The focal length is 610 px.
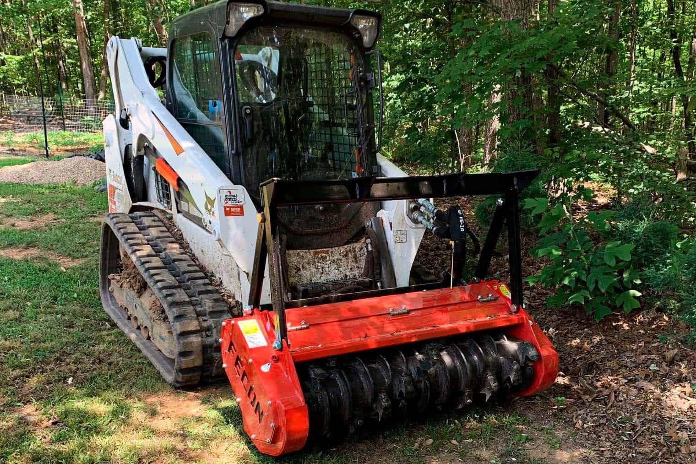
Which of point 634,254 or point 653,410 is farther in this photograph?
point 634,254

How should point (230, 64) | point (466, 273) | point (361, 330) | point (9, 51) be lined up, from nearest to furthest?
point (361, 330), point (230, 64), point (466, 273), point (9, 51)

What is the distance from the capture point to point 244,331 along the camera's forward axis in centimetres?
345

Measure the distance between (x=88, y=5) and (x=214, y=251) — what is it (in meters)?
26.3

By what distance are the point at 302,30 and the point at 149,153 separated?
202 centimetres

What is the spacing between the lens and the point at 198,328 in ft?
13.2

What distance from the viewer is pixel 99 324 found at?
5.35 meters

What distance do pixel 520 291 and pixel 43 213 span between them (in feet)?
27.6

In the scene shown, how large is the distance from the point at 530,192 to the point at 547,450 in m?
2.80

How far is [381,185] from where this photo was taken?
3.24m

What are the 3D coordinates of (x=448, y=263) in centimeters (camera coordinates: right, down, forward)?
(103, 33, 625)

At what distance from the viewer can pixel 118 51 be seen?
6.01m

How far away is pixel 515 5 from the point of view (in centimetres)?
627

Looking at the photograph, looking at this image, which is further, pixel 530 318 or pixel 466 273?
pixel 466 273

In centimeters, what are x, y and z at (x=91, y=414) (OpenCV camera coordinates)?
(-162, 115, 382)

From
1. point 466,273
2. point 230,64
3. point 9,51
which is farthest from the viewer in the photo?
point 9,51

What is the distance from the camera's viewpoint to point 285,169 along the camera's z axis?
176 inches

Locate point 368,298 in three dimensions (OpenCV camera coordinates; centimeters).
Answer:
(13, 42, 381)

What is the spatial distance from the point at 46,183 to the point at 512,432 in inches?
446

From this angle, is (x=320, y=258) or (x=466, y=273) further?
(x=466, y=273)

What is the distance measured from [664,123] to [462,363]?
5605 millimetres

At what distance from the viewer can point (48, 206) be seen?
1011cm

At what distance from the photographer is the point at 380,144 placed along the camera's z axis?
15.4 feet
